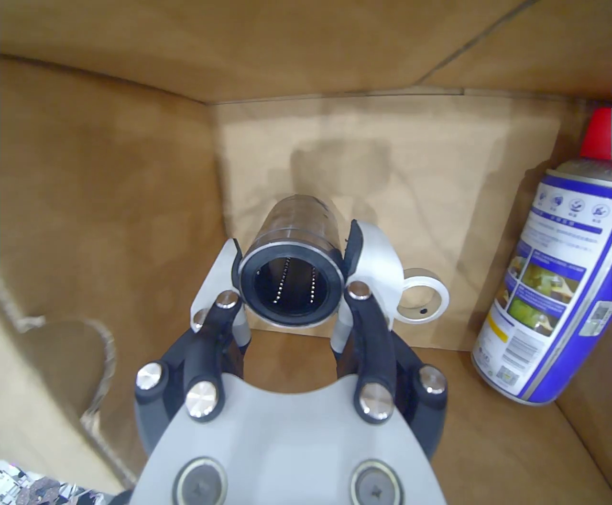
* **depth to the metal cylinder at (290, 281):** 11.9 centimeters.
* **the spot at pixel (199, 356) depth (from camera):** 6.9 centimeters.
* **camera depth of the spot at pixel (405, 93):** 14.2 centimeters.
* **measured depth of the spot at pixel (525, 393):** 14.1 centimeters.
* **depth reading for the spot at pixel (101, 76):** 9.2 centimeters.
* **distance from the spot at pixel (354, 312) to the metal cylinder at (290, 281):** 4.6 centimeters.
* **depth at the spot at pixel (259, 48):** 7.9 centimeters.
